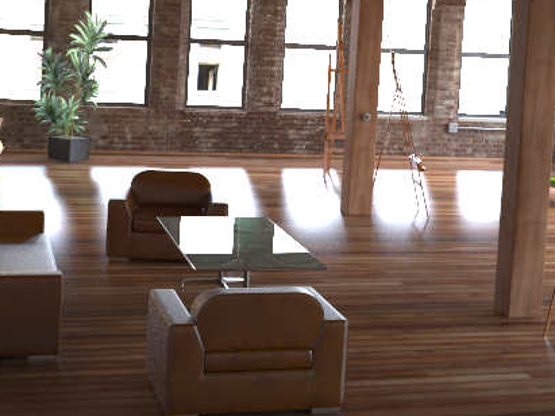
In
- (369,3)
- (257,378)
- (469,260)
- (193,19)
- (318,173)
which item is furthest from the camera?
(193,19)

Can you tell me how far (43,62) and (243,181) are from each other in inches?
129

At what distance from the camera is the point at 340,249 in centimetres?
1191

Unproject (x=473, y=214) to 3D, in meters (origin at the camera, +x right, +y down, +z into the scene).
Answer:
(2.34, 0.08, 14.26)

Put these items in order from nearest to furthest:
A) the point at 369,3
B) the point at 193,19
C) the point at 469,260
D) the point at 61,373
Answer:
the point at 61,373 < the point at 469,260 < the point at 369,3 < the point at 193,19

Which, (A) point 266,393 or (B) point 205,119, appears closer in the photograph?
(A) point 266,393

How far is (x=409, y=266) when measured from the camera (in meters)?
11.3

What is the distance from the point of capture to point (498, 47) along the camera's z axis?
63.1ft

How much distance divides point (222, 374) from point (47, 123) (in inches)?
440

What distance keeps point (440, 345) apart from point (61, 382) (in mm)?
2740

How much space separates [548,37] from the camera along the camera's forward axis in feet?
30.3

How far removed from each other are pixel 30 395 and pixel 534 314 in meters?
4.16

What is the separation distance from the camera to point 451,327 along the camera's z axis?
30.3 ft

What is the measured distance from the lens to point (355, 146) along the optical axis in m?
13.7

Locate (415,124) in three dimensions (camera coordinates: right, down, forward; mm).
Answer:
(2191, -1315, 18937)

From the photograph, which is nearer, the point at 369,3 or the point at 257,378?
the point at 257,378

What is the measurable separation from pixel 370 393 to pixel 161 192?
4318 millimetres

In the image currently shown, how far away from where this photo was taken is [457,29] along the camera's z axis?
61.7 feet

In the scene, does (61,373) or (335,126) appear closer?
(61,373)

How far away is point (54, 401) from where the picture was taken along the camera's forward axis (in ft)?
24.0

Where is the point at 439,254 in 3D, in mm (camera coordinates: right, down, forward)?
(1605, 459, 11875)

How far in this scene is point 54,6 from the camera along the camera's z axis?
17.3m

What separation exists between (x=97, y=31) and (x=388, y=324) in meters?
8.98
